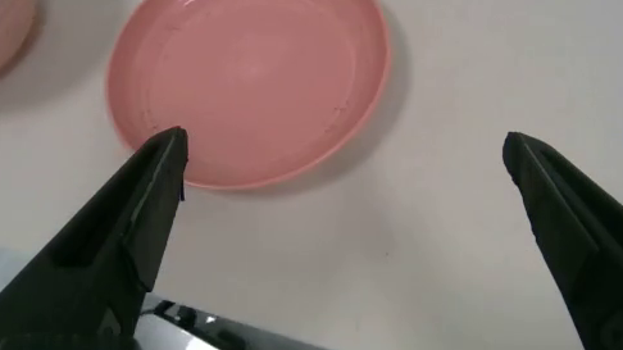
Need depth of the surface at [595, 163] from the camera. Use centimetres.
Answer:
23.6
Need depth of the surface at [241, 172] from the camera. Use centimetres.
Answer:
25.3
Need depth of the surface at [351, 349] from the camera. Use centimetres.
Answer:
21.4
Need depth of the surface at [286, 48] from the camera. Use centimetres.
Answer:
28.5
Need depth of the surface at [540, 290] from the camera. Use centimetres.
Answer:
21.4
Need depth of the surface at [449, 8] from the camera. Use centimetres.
Answer:
28.8
